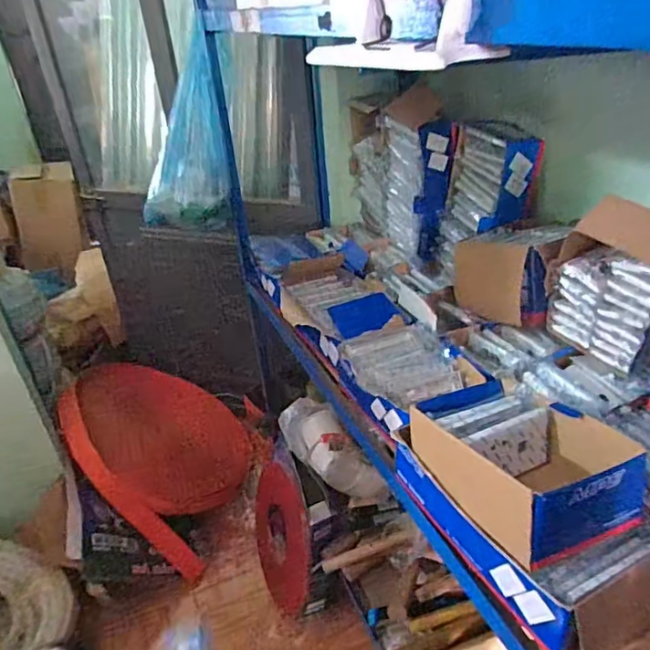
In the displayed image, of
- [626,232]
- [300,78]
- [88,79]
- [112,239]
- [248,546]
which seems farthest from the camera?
[88,79]

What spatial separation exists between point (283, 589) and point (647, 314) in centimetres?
109.4

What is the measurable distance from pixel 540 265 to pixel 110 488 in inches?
47.35

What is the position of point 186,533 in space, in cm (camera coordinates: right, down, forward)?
(-38.1, 58.6, 148.3)

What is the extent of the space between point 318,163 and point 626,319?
92.3 cm

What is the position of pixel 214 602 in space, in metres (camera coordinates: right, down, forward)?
(-0.290, 0.741, 1.394)

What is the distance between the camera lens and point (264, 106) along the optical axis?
162.3cm

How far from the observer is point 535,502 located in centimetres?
44.1

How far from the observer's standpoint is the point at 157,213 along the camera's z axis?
45.12 inches

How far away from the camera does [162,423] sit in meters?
1.58

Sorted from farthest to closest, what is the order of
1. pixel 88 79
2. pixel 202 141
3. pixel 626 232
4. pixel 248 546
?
pixel 88 79 → pixel 248 546 → pixel 202 141 → pixel 626 232

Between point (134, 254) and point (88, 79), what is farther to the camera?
point (88, 79)

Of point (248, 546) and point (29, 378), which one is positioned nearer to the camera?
point (29, 378)

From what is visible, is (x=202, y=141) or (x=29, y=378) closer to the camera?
(x=202, y=141)

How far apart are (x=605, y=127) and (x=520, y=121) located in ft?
0.55

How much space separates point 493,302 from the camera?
2.831ft

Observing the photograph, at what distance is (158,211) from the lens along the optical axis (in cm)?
114.2

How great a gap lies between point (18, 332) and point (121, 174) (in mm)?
1072

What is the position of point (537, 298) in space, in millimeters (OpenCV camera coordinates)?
(339, -40, 822)

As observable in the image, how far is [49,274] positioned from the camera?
216.2cm

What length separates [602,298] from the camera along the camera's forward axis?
0.72m

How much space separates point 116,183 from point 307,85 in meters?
1.25

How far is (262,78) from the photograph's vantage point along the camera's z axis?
1.58 m
